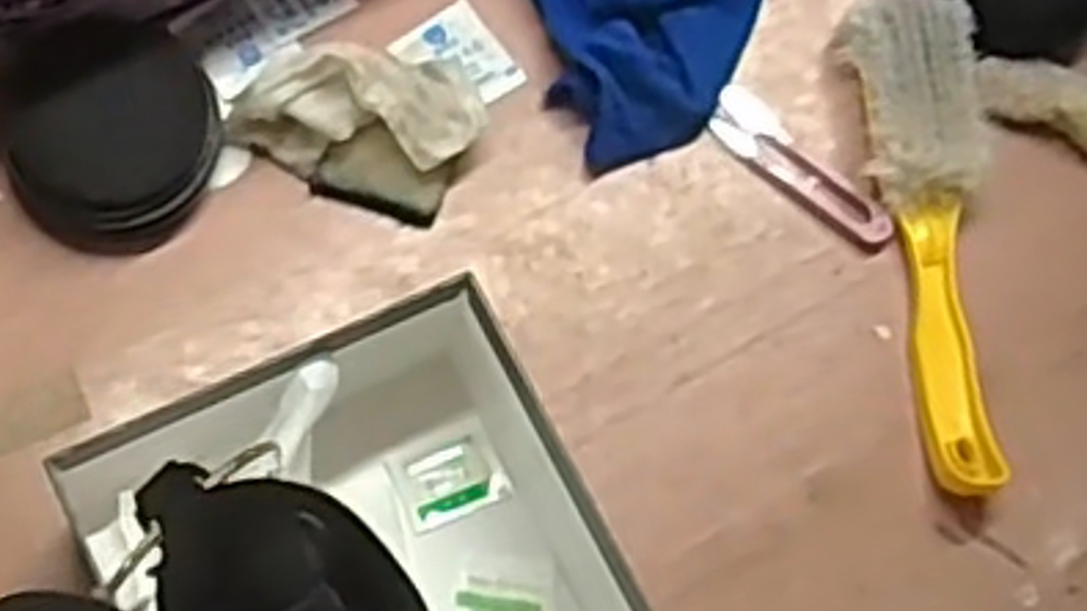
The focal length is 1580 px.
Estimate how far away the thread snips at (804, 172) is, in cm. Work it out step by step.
Edge pixels: (717, 104), (892, 240)
True span: about 9.9 cm
Span in the image = sqrt((892 - 717)^2 + (240 - 104)^2) = 222 px
Depth = focal length * true span / span in the image = 1580 * 9.9 / 222 = 70.5 cm
